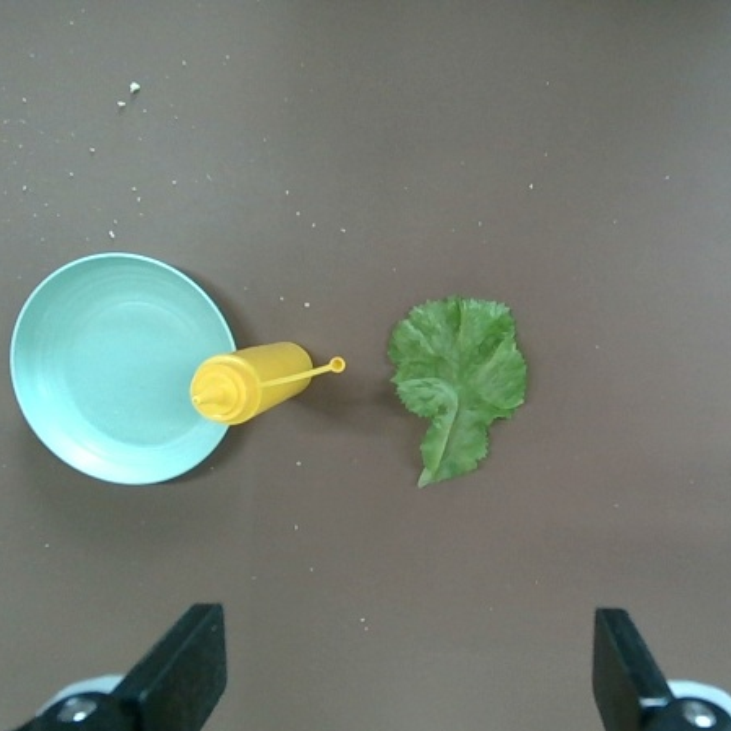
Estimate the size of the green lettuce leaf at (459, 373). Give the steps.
Physical size ≈ 14.2 cm
Edges: (441, 302), (481, 460)
Size in the image = √((481 − 441)² + (460 − 302)²) = 163 px
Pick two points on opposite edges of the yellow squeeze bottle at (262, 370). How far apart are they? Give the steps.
Physical size ≈ 4.3 cm
Edges: (251, 349), (279, 402)
Size in the image = √((279 − 251)² + (402 − 349)²) = 60 px
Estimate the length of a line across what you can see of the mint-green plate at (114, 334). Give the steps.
Physical size ≈ 19.7 cm
Edges: (111, 480), (130, 255)
Size in the image = √((130 − 111)² + (480 − 255)²) = 226 px
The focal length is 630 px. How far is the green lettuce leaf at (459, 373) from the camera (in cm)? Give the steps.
Depth = focal length × physical size / size in the image = 630 × 14.2 / 163 = 54.9 cm
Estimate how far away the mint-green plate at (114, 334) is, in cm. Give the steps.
Depth = focal length × physical size / size in the image = 630 × 19.7 / 226 = 54.9 cm
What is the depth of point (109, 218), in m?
0.540
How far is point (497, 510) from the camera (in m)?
0.571
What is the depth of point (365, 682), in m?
0.599
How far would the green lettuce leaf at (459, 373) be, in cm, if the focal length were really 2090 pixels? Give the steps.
Depth = focal length × physical size / size in the image = 2090 × 14.2 / 163 = 182.1 cm
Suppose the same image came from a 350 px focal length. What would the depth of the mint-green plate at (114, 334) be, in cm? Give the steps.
Depth = focal length × physical size / size in the image = 350 × 19.7 / 226 = 30.5 cm
